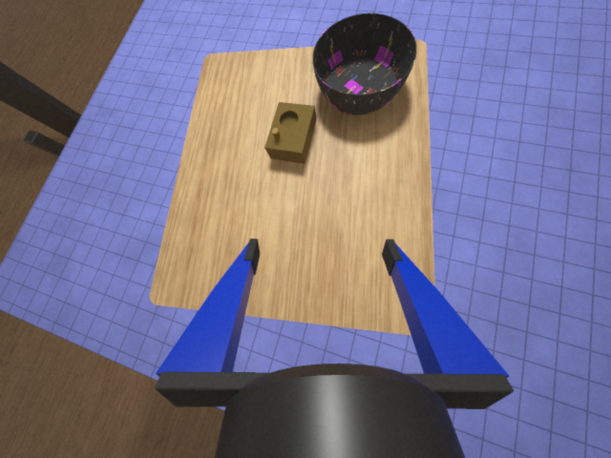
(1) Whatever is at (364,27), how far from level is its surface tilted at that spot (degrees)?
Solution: 82°
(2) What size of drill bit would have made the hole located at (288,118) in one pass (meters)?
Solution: 0.029 metres
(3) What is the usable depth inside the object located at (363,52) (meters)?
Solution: 0.054 metres
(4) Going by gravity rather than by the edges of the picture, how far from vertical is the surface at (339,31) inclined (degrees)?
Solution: 7°
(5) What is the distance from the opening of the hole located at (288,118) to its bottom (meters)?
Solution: 0.010 metres
